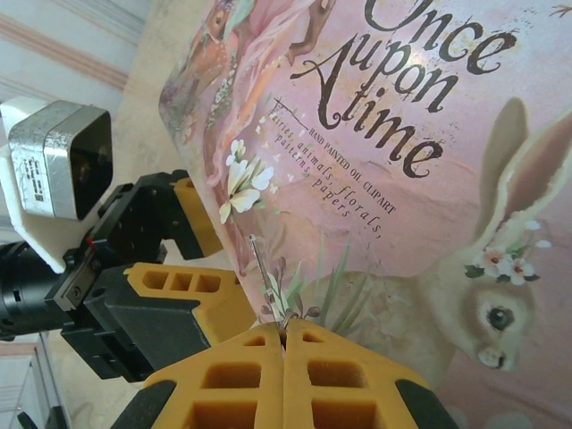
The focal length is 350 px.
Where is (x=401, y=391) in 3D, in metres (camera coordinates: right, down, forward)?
(0.020, 0.031, 0.061)

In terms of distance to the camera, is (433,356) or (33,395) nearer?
(433,356)

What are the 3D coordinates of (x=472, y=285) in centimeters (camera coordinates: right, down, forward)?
(4.3, 1.7, 8.0)

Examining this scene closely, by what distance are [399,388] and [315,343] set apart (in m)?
0.02

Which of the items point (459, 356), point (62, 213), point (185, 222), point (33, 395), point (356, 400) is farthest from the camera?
point (33, 395)

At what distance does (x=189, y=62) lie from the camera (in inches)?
7.92

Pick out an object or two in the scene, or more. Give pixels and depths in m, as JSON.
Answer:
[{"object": "pink tin lid", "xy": [446, 205], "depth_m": 0.087}, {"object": "key", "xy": [265, 281], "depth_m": 0.118}]

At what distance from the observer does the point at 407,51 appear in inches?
4.02

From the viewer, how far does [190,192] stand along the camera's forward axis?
0.21 meters

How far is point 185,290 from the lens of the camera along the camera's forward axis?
0.16 meters

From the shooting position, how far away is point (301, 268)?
0.11m

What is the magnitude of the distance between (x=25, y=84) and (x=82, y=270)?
1.833 feet

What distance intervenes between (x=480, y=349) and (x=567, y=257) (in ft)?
0.09

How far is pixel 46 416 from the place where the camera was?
1.695ft

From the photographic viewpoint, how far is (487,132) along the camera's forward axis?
0.09 m

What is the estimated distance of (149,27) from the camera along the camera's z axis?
22.49 inches

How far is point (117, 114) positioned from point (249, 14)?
50.8cm
